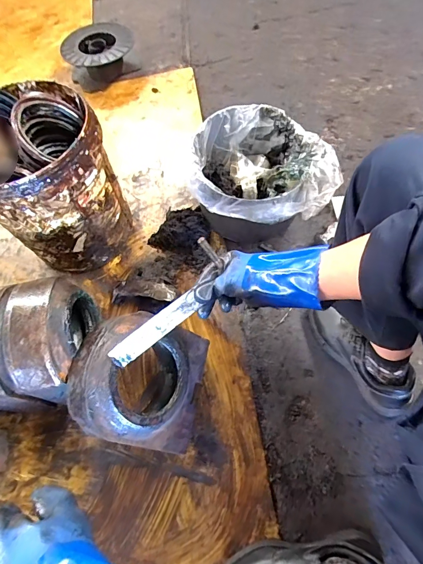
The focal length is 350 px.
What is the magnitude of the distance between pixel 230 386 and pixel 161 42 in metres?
1.272

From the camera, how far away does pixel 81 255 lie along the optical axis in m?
0.820

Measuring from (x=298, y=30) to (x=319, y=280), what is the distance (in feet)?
4.139

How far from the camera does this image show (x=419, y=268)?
0.336 m

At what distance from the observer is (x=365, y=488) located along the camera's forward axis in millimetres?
632

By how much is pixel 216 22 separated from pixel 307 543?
1.641 m

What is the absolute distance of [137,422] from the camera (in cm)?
56.3

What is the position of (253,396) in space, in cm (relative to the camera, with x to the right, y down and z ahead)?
(8.8, 23.9, 72.2)

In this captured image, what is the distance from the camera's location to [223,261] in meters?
0.519

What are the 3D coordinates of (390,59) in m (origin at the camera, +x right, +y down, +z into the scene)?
(0.613, -0.761, 1.179)

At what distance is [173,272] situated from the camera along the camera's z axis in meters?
0.814

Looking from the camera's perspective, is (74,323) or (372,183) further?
(74,323)

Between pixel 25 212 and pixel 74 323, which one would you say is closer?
pixel 25 212

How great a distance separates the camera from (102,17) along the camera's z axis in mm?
1408

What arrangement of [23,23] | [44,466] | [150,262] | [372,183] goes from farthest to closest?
[23,23], [150,262], [44,466], [372,183]

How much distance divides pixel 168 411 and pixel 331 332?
370 mm

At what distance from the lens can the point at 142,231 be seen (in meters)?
0.927

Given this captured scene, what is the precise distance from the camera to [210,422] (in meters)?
0.703

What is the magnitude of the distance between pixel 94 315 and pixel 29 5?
1524 millimetres

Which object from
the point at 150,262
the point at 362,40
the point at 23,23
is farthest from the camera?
the point at 23,23

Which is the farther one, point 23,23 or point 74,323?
point 23,23

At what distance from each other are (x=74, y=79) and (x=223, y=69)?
522mm

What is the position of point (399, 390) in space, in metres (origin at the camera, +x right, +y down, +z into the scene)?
(0.331, 0.192, 0.608)
